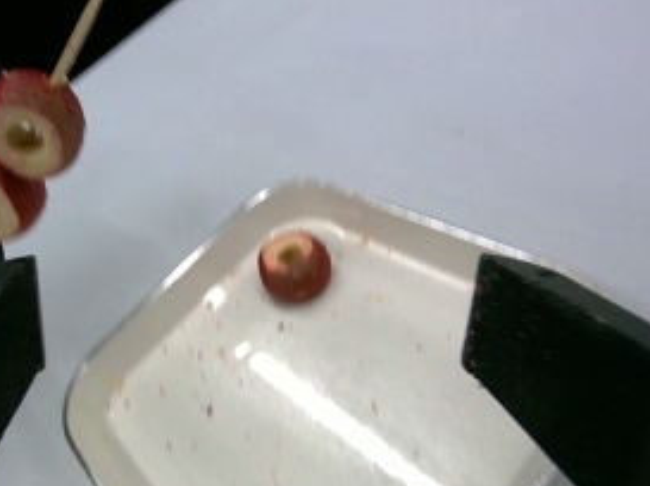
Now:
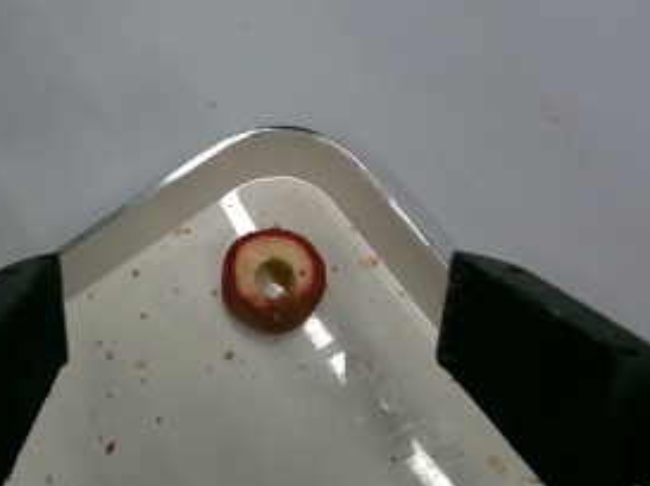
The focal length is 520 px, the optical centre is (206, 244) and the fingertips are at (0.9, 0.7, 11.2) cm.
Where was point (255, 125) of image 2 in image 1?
[268, 183]
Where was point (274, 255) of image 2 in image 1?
[287, 242]
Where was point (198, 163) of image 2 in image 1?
[233, 218]
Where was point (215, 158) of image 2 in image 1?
[245, 214]
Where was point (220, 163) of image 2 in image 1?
[248, 218]
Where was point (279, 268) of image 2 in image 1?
[292, 250]
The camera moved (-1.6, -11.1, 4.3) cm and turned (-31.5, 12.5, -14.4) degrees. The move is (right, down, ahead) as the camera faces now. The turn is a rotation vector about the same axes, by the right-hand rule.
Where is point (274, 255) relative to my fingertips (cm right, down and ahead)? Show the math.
Match in image 1: (287, 242)
Lens distortion: small
Corrected for the turn = (287, 242) rotated by (31.5, -12.5, 14.4) degrees = (213, -63)
Parallax in y = -63 - 255 = -318 px
Pixels from centre = -63 - 244 = -307 px
Depth = (focal length × move down - pixels from centre × move ahead) / parallax = (520 × (-11.1) - (-307) × 4.3) / (-318) = (-5772 - (-1320.1)) / (-318) = -4451.9 / (-318) = 14.0 cm
Right of the camera = (x - centre x) × depth / focal length = (274 - 206) × 14.0 / 520 = 1.8 cm
Down from the camera = (y - centre y) × depth / focal length = (255 - 244) × 14.0 / 520 = 0.3 cm
From the fingertips = (right, down, depth) - fingertips = (1.8, 0.3, 14.0) - (0.9, 0.7, 11.2) = (0.9, -0.4, 2.8) cm
Is that point where the fingertips would close? no
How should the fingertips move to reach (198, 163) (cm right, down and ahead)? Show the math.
Match in image 1: (233, 218)
Lens distortion: small
Corrected for the turn = (233, 218) rotated by (31.5, -12.5, 14.4) degrees = (160, -118)
Parallax in y = -118 - 163 = -281 px
Pixels from centre = -118 - 244 = -362 px
Depth = (focal length × move down - pixels from centre × move ahead) / parallax = (520 × (-11.1) - (-362) × 4.3) / (-281) = (-5772 - (-1556.6)) / (-281) = -4215.4 / (-281) = 15.0 cm
Right of the camera = (x - centre x) × depth / focal length = (198 - 206) × 15.0 / 520 = -0.2 cm
Down from the camera = (y - centre y) × depth / focal length = (163 - 244) × 15.0 / 520 = -2.3 cm
From the fingertips = (right, down, depth) - fingertips = (-0.2, -2.3, 15.0) - (0.9, 0.7, 11.2) = (-1.1, -3.0, 3.8) cm
Is that point where the fingertips would close? no
